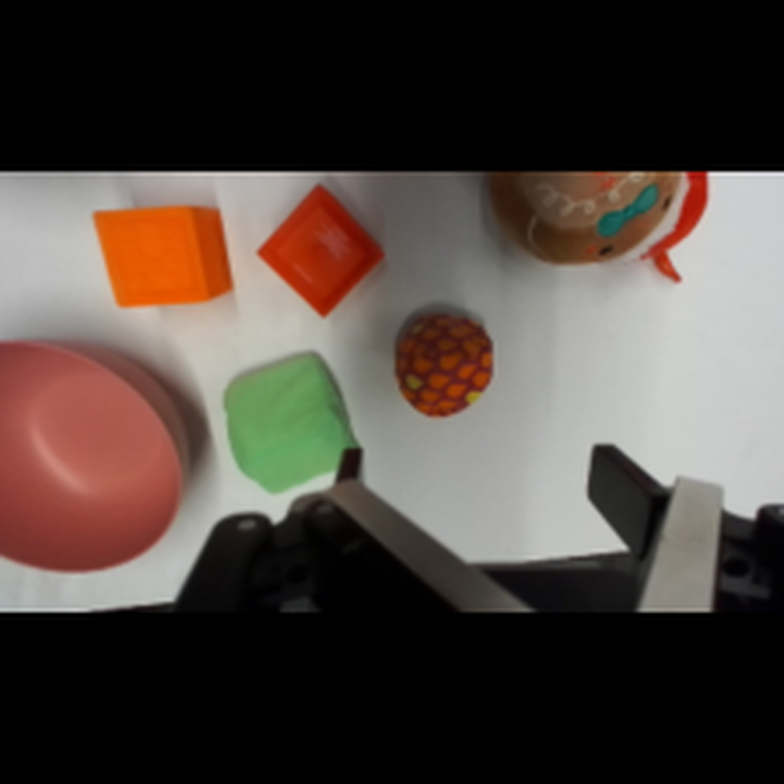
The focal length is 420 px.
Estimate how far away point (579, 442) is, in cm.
35.6
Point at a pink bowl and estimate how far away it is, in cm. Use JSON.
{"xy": [78, 456], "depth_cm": 33.9}
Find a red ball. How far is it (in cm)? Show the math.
Position in the image: (442, 362)
Endpoints: (444, 313), (444, 414)
Apparent span = 414 - 313 = 101 px
Actual span ≈ 6.8 cm
Depth = focal length × actual span / apparent span = 420 × 6.8 / 101 = 28.3 cm
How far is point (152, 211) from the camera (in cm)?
24.1
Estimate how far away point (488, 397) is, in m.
0.339
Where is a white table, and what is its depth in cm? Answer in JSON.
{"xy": [544, 404], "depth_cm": 34.3}
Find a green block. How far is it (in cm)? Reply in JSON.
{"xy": [288, 421], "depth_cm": 30.1}
